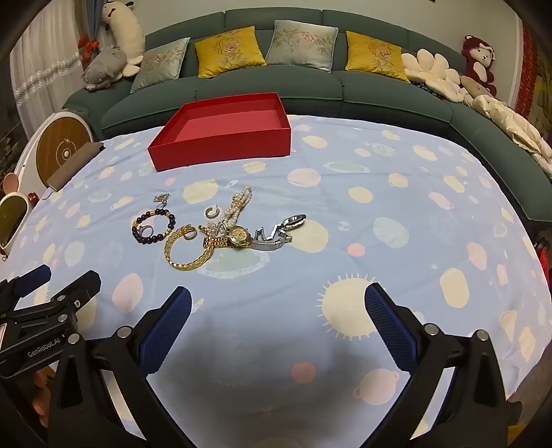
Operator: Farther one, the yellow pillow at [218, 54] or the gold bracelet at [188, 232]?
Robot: yellow pillow
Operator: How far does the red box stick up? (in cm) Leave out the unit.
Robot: 5.0
